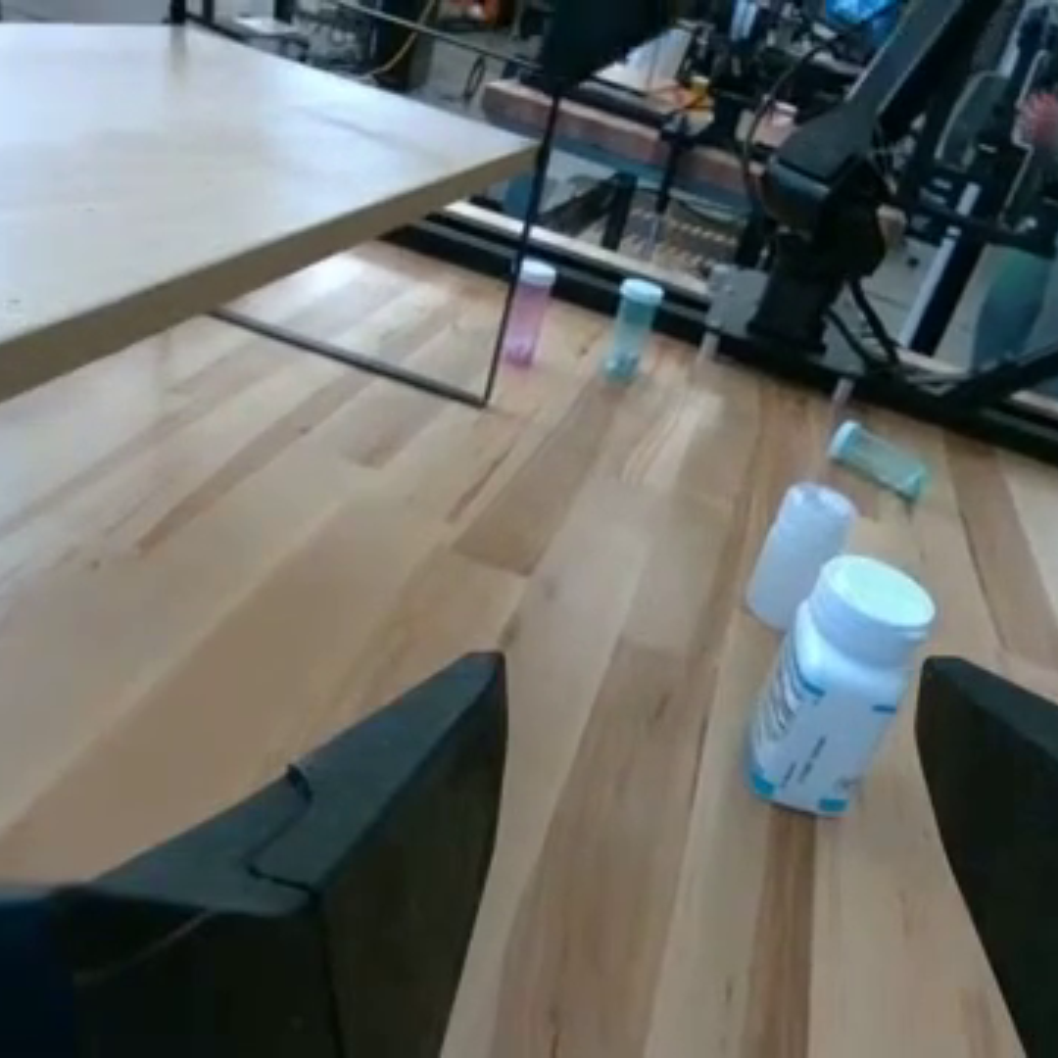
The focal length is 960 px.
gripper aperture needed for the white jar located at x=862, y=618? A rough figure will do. The white jar located at x=862, y=618: about 0.04 meters.
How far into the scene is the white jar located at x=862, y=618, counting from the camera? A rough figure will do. Somewhere near 0.30 meters.
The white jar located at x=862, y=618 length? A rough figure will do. I'd put the white jar located at x=862, y=618 at 0.09 meters.
